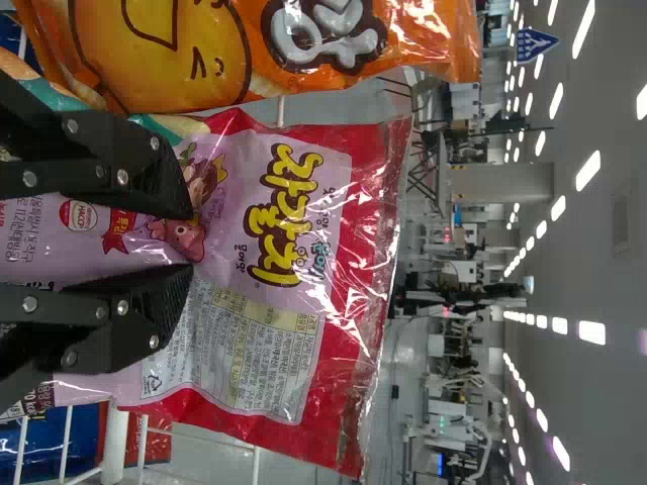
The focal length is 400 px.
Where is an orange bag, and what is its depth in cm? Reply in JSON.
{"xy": [131, 56], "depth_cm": 17.8}
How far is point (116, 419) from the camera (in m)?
0.235
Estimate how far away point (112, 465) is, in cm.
23.2
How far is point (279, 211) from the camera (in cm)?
13.5
